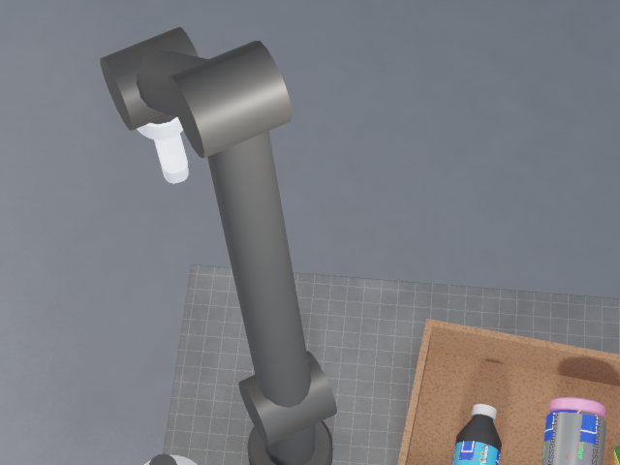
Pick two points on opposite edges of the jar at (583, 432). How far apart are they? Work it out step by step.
True size ≈ 7.1 cm
Endpoints: (545, 429), (605, 435)
Size in pixels = sqrt((605 - 545)^2 + (435 - 429)^2) = 60 px
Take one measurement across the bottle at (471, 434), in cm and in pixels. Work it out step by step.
True size ≈ 4.8 cm
Endpoints: (457, 434), (497, 434)
Size in pixels = 497 - 457 = 40 px
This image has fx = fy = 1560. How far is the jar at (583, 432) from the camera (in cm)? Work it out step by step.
Depth = focal length * true size / size in pixels = 1560 * 7.1 / 60 = 184.6 cm
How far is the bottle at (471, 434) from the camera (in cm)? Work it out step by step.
Depth = focal length * true size / size in pixels = 1560 * 4.8 / 40 = 187.2 cm
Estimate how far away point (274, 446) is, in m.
1.846
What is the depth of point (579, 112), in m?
2.925
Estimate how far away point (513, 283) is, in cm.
275.2
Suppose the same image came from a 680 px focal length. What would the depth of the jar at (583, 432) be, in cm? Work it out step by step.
Depth = focal length * true size / size in pixels = 680 * 7.1 / 60 = 80.5 cm
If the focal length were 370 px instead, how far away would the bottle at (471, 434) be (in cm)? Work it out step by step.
Depth = focal length * true size / size in pixels = 370 * 4.8 / 40 = 44.4 cm
